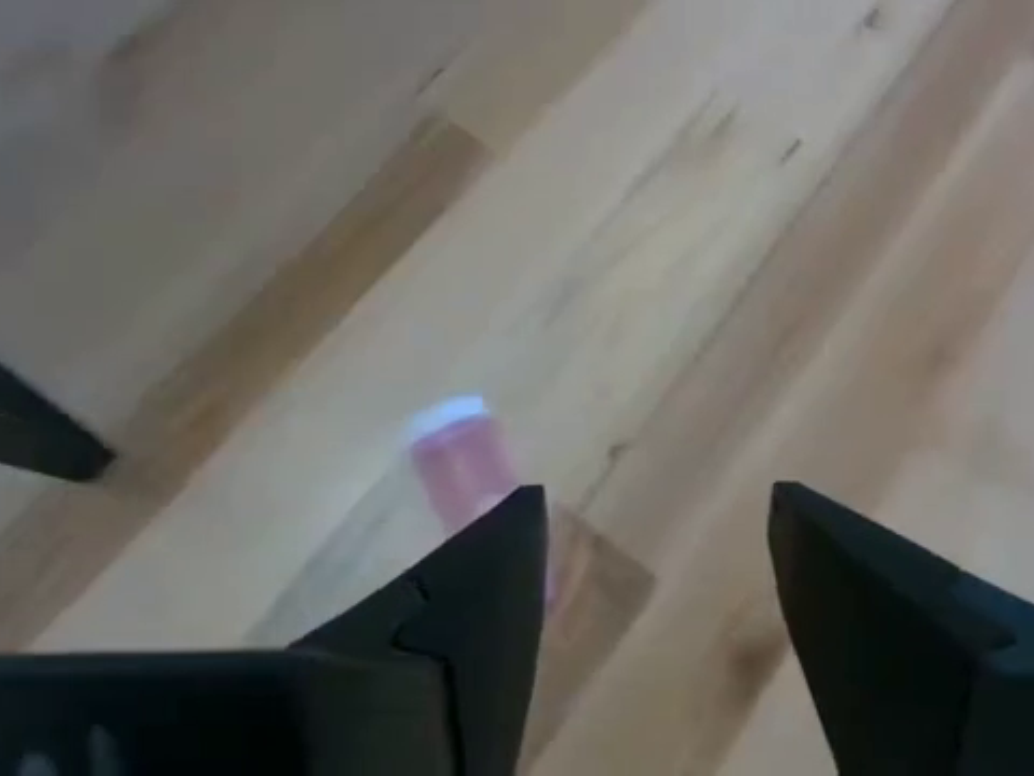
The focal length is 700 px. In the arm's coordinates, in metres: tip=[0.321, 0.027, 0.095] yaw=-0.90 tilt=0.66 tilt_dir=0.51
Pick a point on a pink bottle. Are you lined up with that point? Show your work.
Pink bottle: pixel (462, 458)
Where the gripper would land if it went straight down: (586, 563)
Gap right in the picture ≈ -0.039 m
Gap up in the picture ≈ 0.032 m
Picture right, in the arm's axes = (cos(yaw), sin(yaw)) = (cos(-0.90), sin(-0.90)) = (0.622, -0.783)
Picture up, in the arm's axes = (-sin(yaw), cos(yaw)) = (0.783, 0.622)
Move = gap right × picture right + gap up × picture up = -0.039 × (0.622, -0.783) + 0.032 × (0.783, 0.622) = (0.001, 0.050) m
Target = tip + move = (0.321, 0.027) + (0.001, 0.050) = (0.322, 0.077) m
Length of the move = √(0.001² + 0.050²) = 0.050 m
Lined up (within 0.02 m)? 0.050 ≥ 0.02, so no
